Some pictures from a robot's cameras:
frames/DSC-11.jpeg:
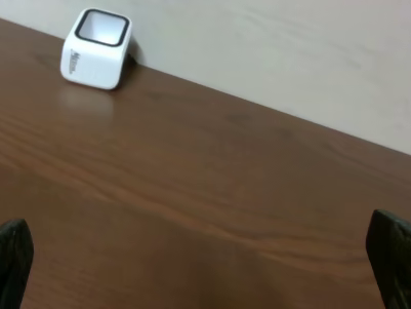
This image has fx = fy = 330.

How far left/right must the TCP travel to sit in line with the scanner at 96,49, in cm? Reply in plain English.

Best guess: 14.3cm left.

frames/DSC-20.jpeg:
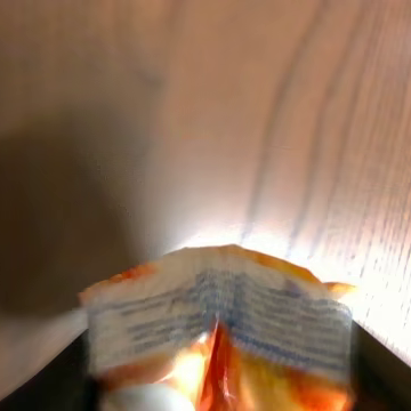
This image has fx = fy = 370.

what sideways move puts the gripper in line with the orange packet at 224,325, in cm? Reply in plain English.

0.2cm right.

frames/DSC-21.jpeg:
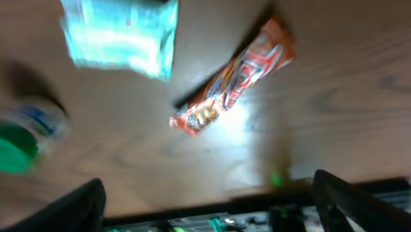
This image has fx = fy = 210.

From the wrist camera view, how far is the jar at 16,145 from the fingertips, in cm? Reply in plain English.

My estimate: 25.6cm.

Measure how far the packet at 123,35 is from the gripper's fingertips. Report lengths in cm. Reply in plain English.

Distance is 17.8cm.

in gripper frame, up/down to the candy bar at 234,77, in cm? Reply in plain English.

Around 1.3cm up, I think.

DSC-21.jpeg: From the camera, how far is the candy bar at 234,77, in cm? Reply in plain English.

Its depth is about 23.1cm.

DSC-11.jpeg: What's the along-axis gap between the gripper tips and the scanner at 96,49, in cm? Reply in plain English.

Estimated 40.7cm.

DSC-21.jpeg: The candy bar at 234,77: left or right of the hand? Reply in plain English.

Right, I think.

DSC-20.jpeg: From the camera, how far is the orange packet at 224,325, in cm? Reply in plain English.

About 7.1cm.

